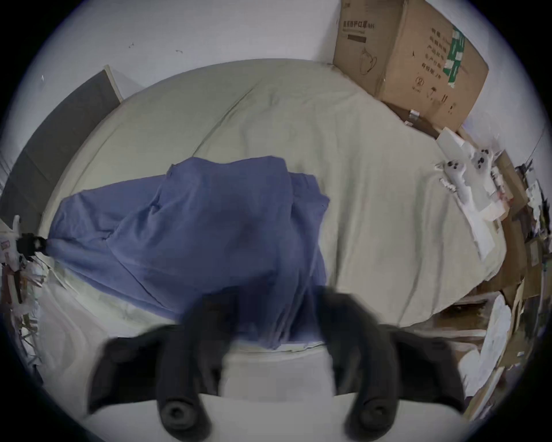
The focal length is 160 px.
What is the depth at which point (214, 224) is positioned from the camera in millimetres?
187

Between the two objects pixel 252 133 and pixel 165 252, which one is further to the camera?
pixel 252 133

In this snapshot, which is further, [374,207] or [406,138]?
[406,138]

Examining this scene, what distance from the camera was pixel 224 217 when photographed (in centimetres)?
19.1

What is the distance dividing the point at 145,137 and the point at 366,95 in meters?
0.651

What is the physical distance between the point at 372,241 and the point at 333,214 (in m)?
0.058

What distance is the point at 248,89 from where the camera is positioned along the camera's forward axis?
1.140 feet

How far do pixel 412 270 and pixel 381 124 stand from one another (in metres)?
0.331

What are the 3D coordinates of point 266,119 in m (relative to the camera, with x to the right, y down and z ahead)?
(-0.017, -0.188, 0.266)

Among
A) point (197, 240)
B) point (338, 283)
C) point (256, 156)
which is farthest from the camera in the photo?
point (256, 156)

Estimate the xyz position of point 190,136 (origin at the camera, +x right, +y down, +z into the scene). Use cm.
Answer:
(-15.9, -15.8, 25.0)

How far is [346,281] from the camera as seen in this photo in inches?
5.85

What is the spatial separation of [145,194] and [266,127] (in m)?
0.240

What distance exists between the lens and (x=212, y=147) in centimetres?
23.1

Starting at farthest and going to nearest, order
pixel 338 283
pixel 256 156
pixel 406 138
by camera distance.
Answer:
pixel 406 138, pixel 256 156, pixel 338 283

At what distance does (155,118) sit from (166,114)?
1.48 inches

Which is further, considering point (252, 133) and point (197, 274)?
point (252, 133)

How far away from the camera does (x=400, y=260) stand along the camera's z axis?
0.157 meters

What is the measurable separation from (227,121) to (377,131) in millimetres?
309

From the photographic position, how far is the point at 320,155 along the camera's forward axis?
0.734 feet

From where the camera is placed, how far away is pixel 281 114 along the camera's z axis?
276mm

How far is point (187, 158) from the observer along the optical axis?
0.220m

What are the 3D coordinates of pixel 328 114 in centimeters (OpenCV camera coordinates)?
(11.1, -22.5, 28.4)
